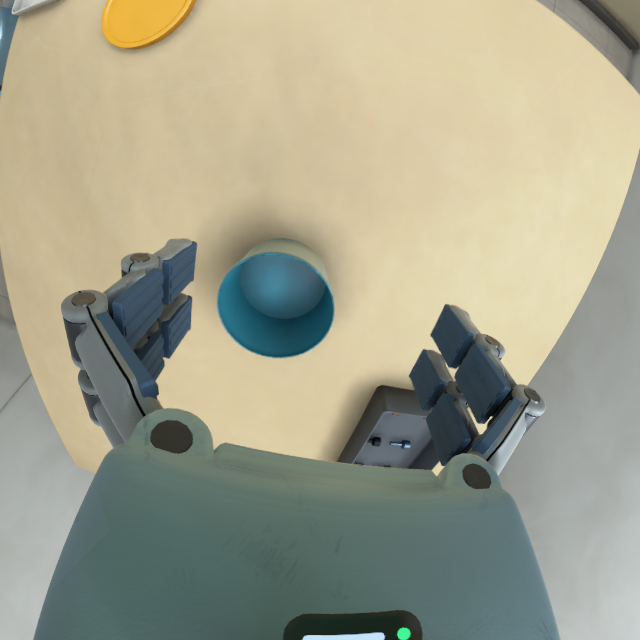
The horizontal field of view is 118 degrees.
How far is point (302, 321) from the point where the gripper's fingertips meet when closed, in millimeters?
166

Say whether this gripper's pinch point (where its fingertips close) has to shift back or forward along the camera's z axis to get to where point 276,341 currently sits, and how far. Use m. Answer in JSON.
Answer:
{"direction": "forward", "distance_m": 0.145}

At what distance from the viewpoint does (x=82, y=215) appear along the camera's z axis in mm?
260

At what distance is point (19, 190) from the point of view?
0.233 metres

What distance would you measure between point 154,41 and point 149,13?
35mm

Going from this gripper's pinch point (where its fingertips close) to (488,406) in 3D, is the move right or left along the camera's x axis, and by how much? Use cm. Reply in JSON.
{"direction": "right", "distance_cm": 6.3}

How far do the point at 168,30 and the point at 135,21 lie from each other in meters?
0.044

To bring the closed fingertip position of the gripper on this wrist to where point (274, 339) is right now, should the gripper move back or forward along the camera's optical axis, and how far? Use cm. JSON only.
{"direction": "forward", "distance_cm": 14.7}

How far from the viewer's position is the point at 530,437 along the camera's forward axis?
1203 mm

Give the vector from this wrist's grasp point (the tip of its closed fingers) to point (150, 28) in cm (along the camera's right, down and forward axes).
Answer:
(-15.2, -26.4, 1.4)

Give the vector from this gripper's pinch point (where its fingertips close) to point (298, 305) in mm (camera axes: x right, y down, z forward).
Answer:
(-19, -13, 169)

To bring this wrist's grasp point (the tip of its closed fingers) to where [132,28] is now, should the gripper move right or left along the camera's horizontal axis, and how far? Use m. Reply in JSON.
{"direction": "left", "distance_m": 0.172}

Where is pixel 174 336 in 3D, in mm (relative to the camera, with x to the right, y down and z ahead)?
(-64, 7, 127)

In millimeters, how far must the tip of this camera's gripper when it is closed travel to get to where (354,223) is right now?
158

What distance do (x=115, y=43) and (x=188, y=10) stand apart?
0.255 ft

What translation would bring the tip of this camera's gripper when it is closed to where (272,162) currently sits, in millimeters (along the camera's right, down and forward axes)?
(-39, -136, 98)

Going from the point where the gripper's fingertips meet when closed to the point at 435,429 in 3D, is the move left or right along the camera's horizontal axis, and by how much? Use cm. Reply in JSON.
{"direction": "right", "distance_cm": 5.4}

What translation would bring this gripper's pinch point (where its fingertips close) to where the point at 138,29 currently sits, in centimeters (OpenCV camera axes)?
(-16.5, -26.7, 1.2)

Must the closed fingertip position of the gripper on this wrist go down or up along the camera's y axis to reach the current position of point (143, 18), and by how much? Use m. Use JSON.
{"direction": "up", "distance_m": 0.276}

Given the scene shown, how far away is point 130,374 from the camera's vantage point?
5.7 centimetres
